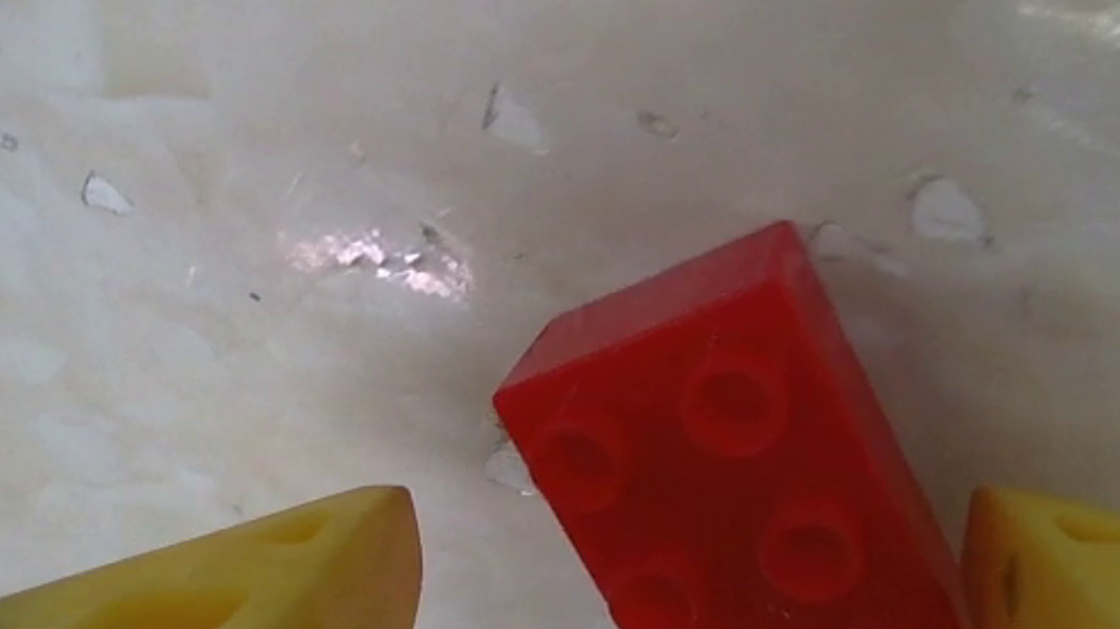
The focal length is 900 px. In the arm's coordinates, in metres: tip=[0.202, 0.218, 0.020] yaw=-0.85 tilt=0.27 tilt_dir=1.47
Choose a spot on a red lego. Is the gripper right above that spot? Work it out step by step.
Red lego: at (694, 416)
Where the gripper would land: (692, 531)
Error right in the picture ≈ 0.002 m
Error up in the picture ≈ 0.019 m
Picture right, in the arm's axes = (cos(yaw), sin(yaw)) = (cos(-0.85), sin(-0.85)) = (0.660, -0.751)
Picture up, in the arm's axes = (-sin(yaw), cos(yaw)) = (0.751, 0.660)
Move = error right × picture right + error up × picture up = 0.002 × (0.660, -0.751) + 0.019 × (0.751, 0.660) = (0.016, 0.011) m
New position = tip + move = (0.202, 0.218) + (0.016, 0.011) = (0.218, 0.229) m
Length of the move = √(0.016² + 0.011²) = 0.019 m
Lined up (within 0.02 m)? 0.019 < 0.02, so yes
